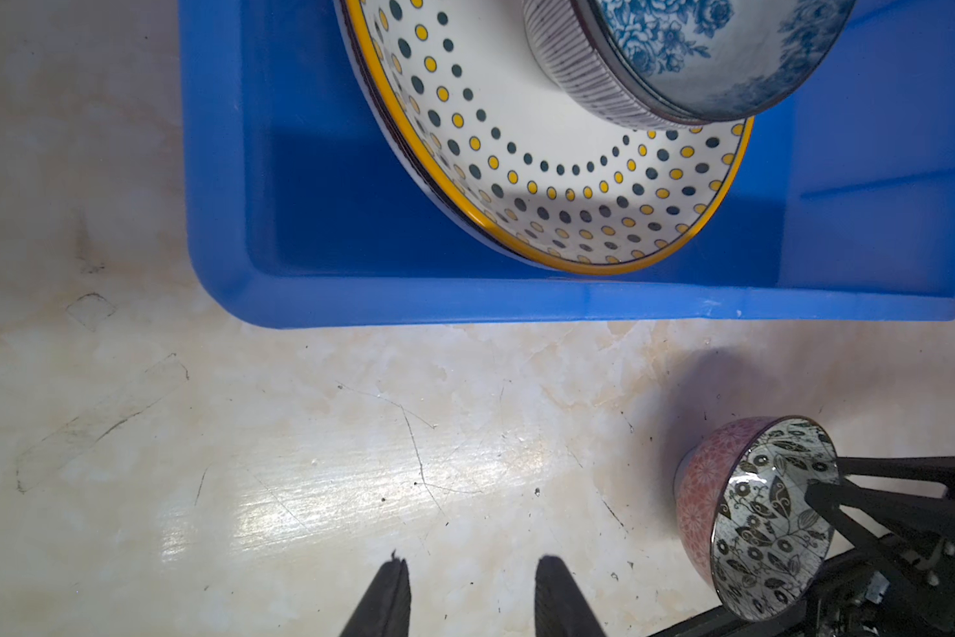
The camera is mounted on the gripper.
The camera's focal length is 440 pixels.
Q: Which of the blue plastic bin near [512, 303] and the blue floral bowl near [693, 30] sits nearer to my fingertips?
A: The blue plastic bin
Q: How far are the tips of the gripper jaws from the dotted-rim plate near [545, 191]? A rough figure will do. Don't use digits.
A: Six inches
Q: distance from camera to the striped bowl near [579, 84]? A rough figure will do. Don't use digits.
A: Six inches
Q: in the cam frame, jaws up or down toward the striped bowl near [579, 84]
A: Up
